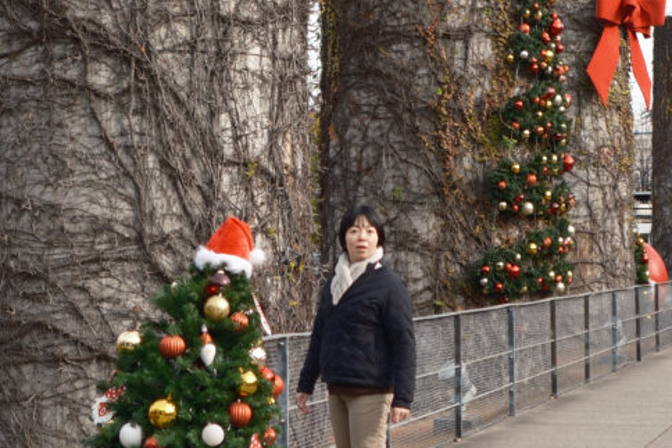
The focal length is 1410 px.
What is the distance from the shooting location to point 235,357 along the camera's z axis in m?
5.69

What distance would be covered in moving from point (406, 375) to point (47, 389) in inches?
73.3

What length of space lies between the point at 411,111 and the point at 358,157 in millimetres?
705

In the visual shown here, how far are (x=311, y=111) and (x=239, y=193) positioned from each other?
102 cm

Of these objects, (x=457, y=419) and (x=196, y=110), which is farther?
(x=457, y=419)

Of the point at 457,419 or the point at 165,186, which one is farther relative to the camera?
the point at 457,419

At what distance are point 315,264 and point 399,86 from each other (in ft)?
19.5

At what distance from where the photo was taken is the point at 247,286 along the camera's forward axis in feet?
19.0

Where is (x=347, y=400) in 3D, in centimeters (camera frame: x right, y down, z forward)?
(6, 82, 666)

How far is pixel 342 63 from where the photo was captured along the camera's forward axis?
561 inches

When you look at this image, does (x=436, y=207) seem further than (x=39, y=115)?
Yes

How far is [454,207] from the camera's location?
14065 mm

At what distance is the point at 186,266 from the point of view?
23.6 feet

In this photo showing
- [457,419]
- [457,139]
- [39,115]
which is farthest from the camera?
[457,139]

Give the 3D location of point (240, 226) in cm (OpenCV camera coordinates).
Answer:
(-39, 1, 578)

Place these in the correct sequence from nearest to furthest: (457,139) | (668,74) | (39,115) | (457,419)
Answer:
(39,115), (457,419), (457,139), (668,74)

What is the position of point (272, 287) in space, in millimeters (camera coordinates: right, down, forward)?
(-348, 350, 7797)

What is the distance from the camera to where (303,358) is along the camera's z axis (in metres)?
8.08

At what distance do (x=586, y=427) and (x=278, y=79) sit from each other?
5.76 metres

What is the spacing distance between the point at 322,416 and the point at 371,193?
210 inches

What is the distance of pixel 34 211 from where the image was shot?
711 cm

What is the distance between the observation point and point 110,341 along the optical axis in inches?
281

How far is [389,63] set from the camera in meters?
14.0
